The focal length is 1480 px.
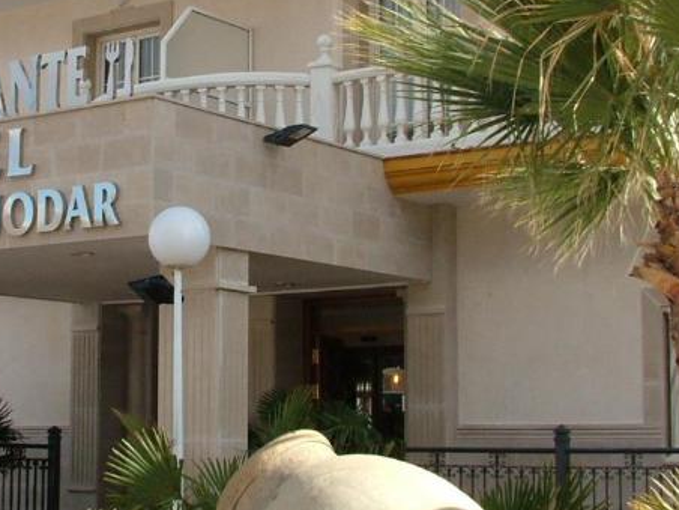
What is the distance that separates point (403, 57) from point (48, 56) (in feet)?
18.4

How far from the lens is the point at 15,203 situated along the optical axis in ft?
40.8

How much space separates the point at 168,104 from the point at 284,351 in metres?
6.02

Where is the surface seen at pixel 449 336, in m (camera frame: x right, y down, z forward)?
(1.15, 0.85, 15.78)

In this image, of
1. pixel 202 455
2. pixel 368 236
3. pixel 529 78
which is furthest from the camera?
pixel 368 236

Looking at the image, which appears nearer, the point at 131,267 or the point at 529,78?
the point at 529,78

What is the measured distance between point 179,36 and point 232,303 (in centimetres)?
452

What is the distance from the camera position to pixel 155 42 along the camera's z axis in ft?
59.6

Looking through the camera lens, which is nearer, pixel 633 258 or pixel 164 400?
pixel 164 400

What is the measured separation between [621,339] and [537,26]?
7294 millimetres

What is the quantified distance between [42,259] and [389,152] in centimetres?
363

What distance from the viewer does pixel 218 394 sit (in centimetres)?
1201

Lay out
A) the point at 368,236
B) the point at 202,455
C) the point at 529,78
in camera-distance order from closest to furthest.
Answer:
the point at 529,78, the point at 202,455, the point at 368,236

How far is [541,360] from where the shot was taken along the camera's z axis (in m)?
15.5

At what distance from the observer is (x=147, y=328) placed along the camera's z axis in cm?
1804

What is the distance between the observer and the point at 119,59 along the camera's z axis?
1830 centimetres

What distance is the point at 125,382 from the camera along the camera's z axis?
18.0 meters

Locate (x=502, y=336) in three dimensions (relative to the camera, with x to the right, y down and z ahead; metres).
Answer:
(1.68, 0.84, 15.68)

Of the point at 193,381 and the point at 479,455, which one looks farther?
the point at 479,455

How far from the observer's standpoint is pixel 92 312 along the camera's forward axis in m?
17.7

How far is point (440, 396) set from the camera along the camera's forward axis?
15719 mm

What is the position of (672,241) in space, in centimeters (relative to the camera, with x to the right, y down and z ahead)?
(173, -7, 797)

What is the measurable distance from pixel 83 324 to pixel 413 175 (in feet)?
17.0
